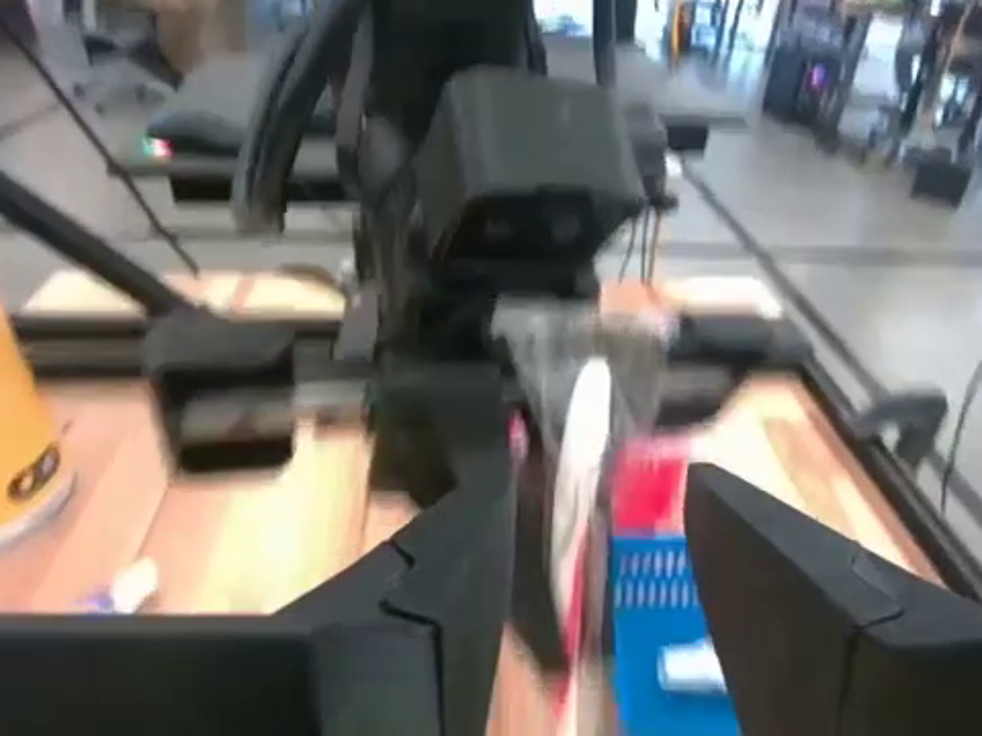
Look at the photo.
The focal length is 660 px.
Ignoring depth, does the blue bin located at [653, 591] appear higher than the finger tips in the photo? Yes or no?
no

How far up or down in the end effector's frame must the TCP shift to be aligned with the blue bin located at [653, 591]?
down 0.210 metres

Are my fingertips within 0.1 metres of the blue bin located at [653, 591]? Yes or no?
no

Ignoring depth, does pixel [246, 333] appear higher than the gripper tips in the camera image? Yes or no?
yes

